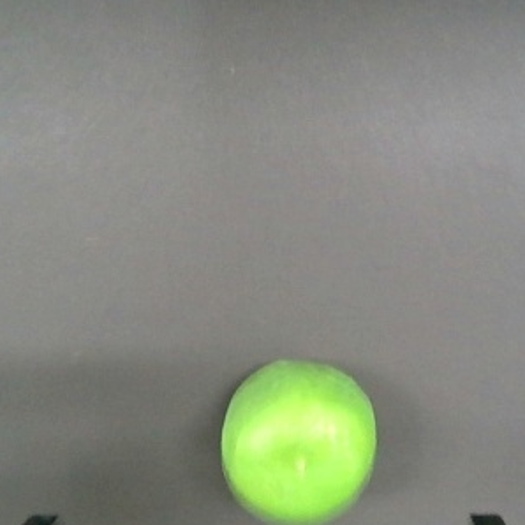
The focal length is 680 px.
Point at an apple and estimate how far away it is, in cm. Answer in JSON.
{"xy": [300, 443], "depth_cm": 30.7}
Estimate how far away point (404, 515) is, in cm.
37.9
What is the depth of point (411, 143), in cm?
35.6
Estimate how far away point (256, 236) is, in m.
0.361
